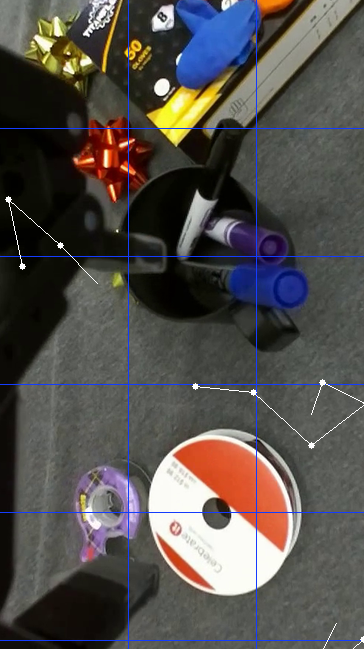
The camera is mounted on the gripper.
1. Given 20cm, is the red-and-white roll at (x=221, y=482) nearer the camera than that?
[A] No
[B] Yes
A
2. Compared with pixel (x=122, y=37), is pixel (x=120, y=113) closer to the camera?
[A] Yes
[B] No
B
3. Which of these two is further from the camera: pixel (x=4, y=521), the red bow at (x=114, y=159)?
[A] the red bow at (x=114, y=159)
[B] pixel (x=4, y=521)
A
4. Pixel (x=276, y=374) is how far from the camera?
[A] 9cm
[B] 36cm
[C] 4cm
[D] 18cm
B
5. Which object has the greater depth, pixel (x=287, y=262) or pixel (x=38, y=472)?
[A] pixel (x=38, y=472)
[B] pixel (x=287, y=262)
A
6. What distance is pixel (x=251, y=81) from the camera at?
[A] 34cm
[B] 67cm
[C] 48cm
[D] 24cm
A
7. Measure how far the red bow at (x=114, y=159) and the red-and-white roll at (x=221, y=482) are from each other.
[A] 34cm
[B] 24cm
B
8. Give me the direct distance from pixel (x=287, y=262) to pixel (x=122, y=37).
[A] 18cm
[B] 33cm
A
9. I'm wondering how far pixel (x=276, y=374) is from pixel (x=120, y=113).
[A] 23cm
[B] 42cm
A
